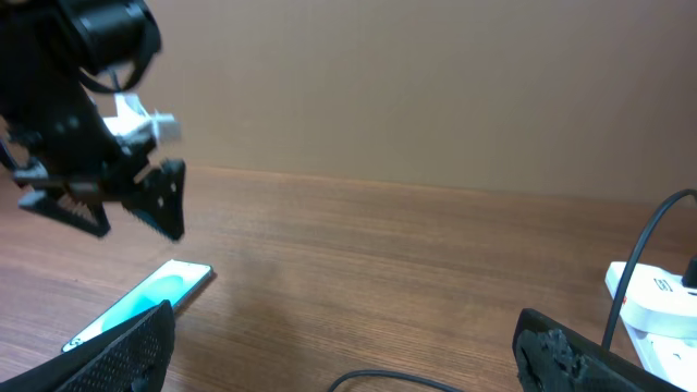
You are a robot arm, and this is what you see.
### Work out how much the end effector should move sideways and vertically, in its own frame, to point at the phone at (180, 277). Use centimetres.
left 19.2 cm, then down 18.3 cm

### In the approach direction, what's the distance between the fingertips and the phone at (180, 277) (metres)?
0.256 m

